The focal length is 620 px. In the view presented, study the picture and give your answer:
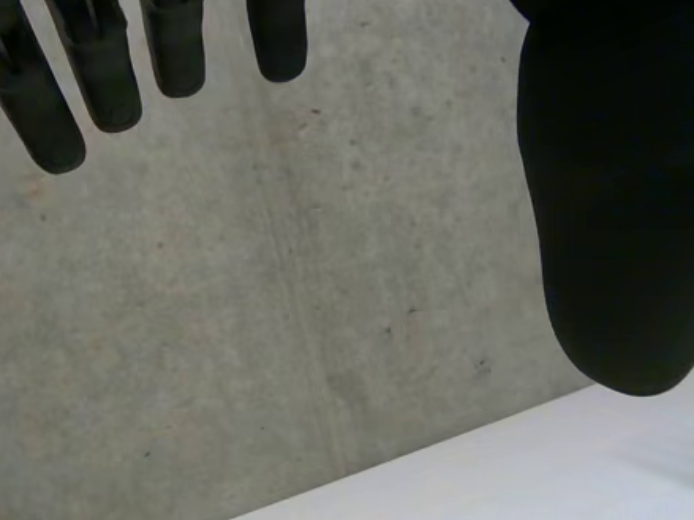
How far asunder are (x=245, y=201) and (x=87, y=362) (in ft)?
0.808

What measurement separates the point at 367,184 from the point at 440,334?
0.676 feet

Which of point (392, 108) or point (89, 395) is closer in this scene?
point (89, 395)

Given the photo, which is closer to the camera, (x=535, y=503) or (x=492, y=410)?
(x=535, y=503)

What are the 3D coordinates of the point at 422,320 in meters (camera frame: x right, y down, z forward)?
(0.092, 0.074, 0.772)

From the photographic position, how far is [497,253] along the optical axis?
81.1 centimetres

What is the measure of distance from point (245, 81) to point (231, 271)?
0.707ft

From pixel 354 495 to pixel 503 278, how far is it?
33.3 centimetres

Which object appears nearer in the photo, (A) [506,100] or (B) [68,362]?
(B) [68,362]

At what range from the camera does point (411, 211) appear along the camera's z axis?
2.530 feet

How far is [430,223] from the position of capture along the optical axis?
30.68 inches

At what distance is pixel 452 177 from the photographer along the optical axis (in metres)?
0.792

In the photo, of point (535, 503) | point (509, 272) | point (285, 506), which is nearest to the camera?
point (535, 503)

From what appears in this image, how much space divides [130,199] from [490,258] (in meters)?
0.446

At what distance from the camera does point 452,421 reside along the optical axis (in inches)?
30.76

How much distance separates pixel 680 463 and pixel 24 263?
2.160ft

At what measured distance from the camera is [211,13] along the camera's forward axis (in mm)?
692

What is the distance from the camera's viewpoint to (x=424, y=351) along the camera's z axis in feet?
2.530

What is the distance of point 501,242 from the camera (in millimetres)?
814

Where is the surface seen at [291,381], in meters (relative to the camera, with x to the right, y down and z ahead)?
(-0.064, 0.141, 0.711)

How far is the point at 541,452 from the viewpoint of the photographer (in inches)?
26.35

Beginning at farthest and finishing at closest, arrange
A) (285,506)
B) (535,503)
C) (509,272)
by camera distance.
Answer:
(509,272), (285,506), (535,503)

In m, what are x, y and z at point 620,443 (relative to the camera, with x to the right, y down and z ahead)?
(0.278, 0.188, 0.648)
